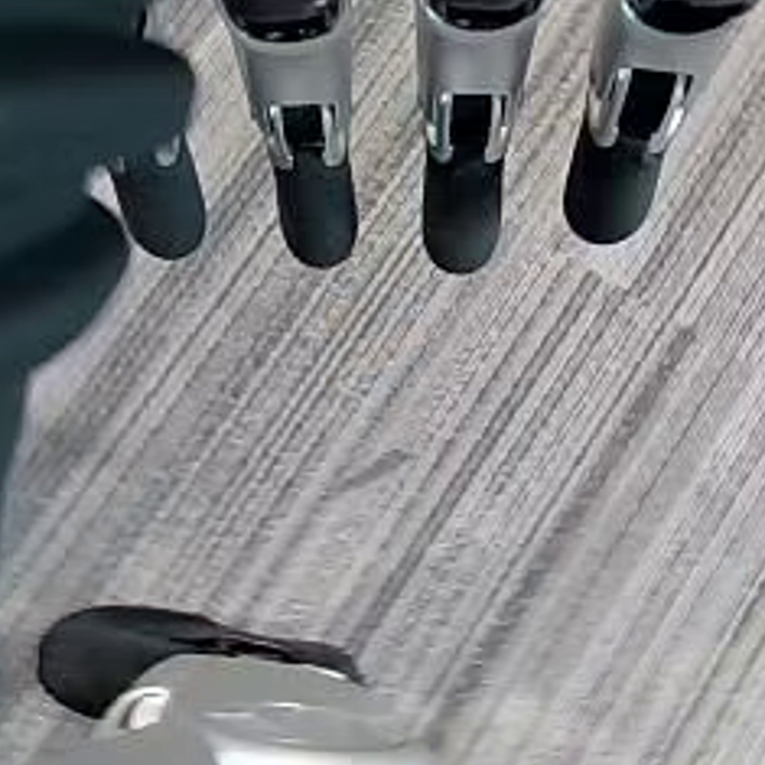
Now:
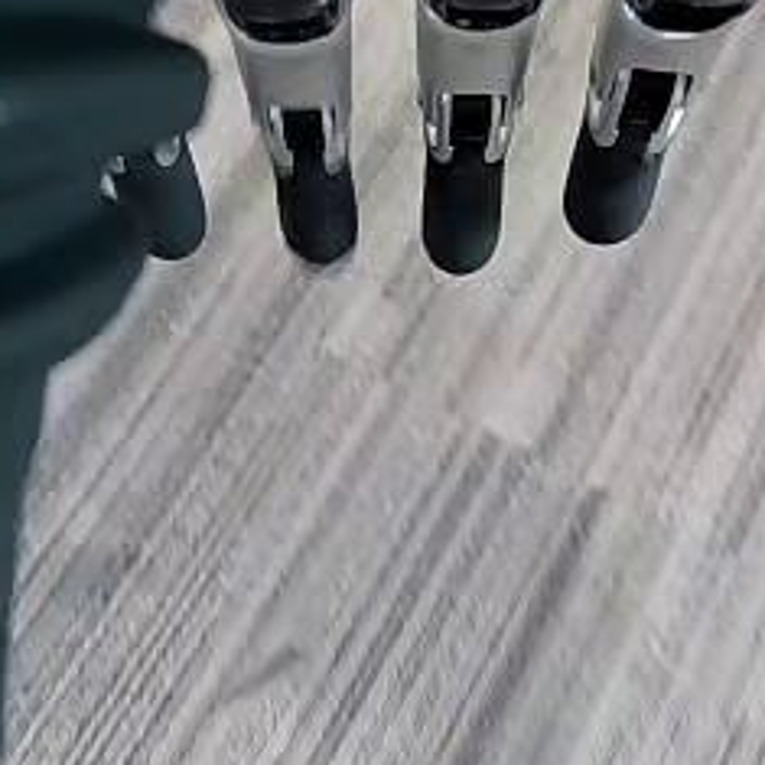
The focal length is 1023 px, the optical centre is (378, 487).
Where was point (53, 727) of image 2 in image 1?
[189, 501]
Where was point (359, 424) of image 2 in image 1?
hidden
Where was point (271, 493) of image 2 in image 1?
[392, 308]
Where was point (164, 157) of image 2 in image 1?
on the gripper
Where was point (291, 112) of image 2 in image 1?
on the gripper
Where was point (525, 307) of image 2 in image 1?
hidden
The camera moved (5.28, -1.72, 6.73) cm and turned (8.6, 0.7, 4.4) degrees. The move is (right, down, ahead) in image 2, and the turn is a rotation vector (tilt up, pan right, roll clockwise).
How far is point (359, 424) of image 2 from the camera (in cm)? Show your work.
In image 1: hidden, so can't triangulate
Depth ~ 55.9 cm
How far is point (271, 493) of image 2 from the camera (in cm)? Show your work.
In image 1: (392, 308)
Lens distortion: small
With the camera's turn undone = (392, 308) rotated by (-8.6, -0.7, -4.4) degrees = (372, 463)
Disparity in x = 372 - 271 = 101 px
Pixels from centre = 372 - 378 = -6 px
Depth = (focal length * move right - pixels from centre * move ahead) / disparity = (1023 * 5.28 - (-6) * 6.73) / 101 = (5401.44 - (-40.38)) / 101 = 5441.82 / 101 = 53.9 cm
